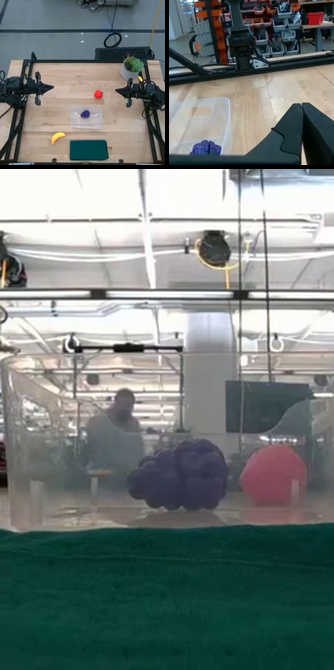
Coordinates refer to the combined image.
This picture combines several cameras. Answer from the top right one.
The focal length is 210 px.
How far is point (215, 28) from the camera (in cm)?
257.2
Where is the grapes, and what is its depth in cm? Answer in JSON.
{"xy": [206, 148], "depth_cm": 30.0}
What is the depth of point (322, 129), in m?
0.07
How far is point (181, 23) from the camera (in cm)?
500.9
